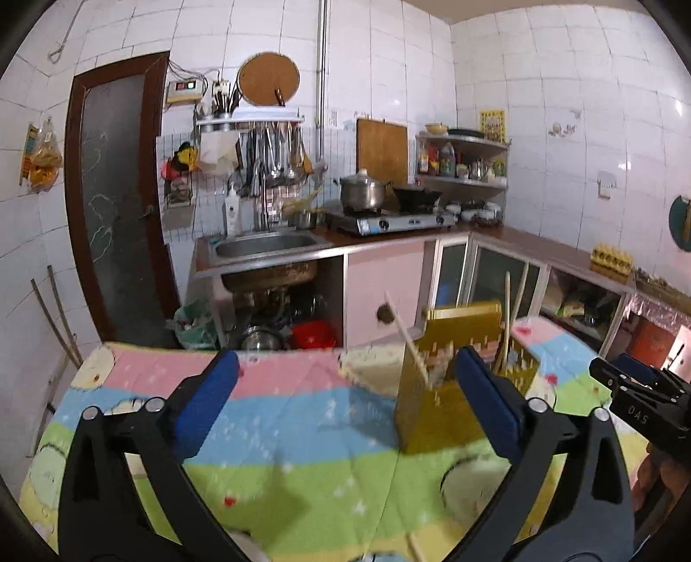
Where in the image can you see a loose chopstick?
(413, 544)

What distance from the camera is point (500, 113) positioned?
1.562 meters

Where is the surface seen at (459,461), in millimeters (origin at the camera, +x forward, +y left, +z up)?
(244, -138, -225)

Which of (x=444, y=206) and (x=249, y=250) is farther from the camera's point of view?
(x=444, y=206)

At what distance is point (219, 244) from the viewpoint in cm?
115.9

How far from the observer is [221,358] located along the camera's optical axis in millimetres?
96

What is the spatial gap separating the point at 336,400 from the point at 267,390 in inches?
4.05

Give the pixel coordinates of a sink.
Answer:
(264, 244)

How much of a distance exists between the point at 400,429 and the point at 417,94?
217.5cm

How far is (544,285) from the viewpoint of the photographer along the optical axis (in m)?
1.129

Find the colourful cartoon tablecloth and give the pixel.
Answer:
[302,432]

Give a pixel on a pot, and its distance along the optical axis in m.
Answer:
[363, 193], 1.289 m

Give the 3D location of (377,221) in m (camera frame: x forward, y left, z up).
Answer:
(1.244, -0.151, 0.257)

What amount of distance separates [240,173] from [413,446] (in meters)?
1.409

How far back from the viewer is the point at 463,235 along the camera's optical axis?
150.6 centimetres

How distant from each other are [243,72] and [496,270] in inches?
72.81

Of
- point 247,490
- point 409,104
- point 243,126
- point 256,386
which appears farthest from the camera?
point 409,104

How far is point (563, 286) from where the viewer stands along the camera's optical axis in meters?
1.154

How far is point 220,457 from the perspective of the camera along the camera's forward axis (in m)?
0.242

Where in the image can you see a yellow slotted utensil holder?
(454, 368)

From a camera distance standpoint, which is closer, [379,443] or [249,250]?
[379,443]

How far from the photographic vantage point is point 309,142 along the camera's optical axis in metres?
1.429
